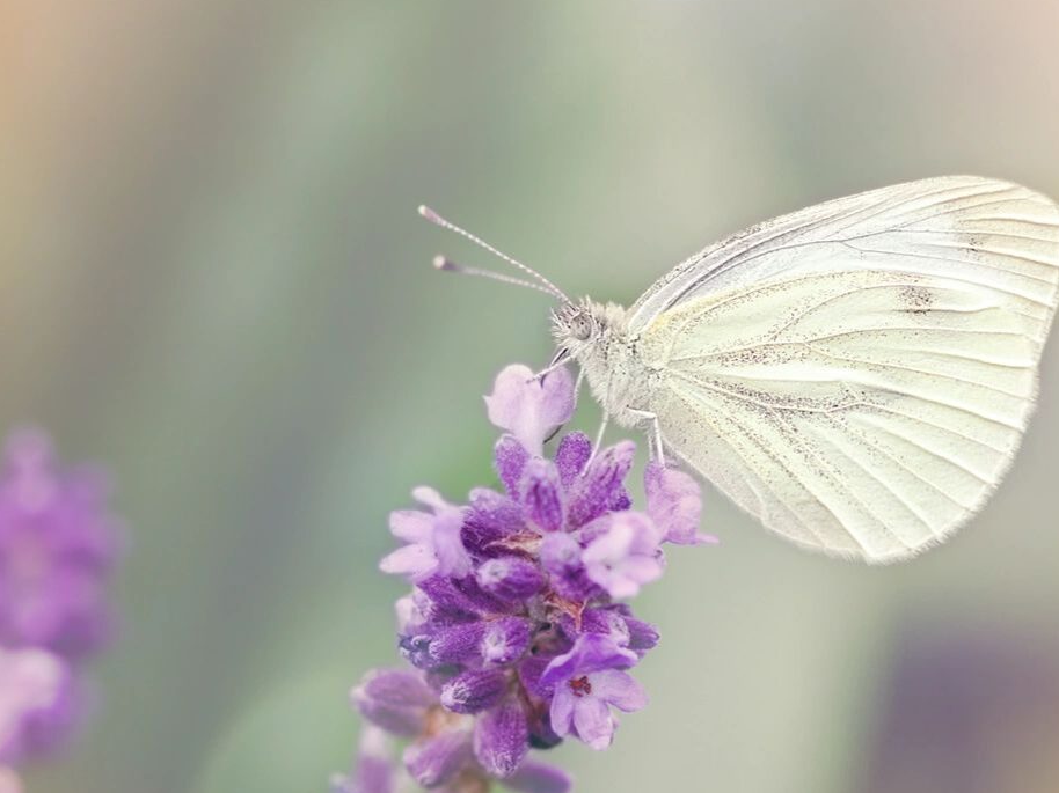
Is the point at <143, 393> less than 250 mm from the camera?
Answer: yes
What's the distance from my viewpoint to the white butterfly at <838, 361>? Roughly is fine.
Answer: 97 mm
Tell me the distance from the viewpoint to the point at <575, 714>. Roughly is fine.
Answer: 65 mm
Work out how far the point at <220, 384> is from the camera's viewpoint. Roughly is fine.
Answer: 138 mm
